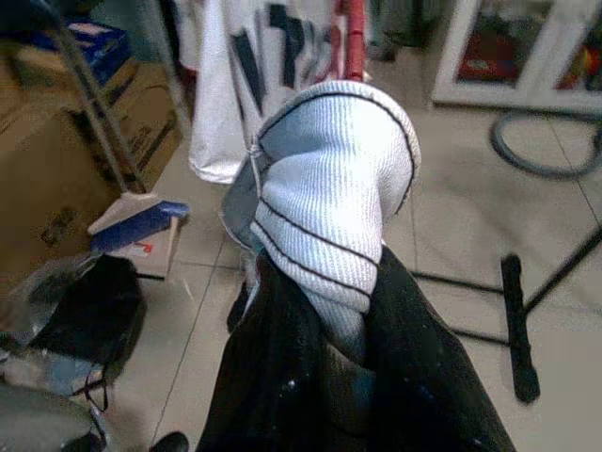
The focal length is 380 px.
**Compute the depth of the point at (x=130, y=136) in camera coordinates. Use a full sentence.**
Relative to the camera, the point at (x=130, y=136) sits at a depth of 1.106 m.

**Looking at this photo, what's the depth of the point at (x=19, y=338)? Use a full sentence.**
From where the picture was taken, the point at (x=19, y=338) is about 0.762 m away.

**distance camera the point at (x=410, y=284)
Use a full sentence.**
The photo places the point at (x=410, y=284) at a depth of 0.068 m.

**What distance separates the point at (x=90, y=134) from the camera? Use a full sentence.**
From the lens, the point at (x=90, y=134) is about 1.036 m away.

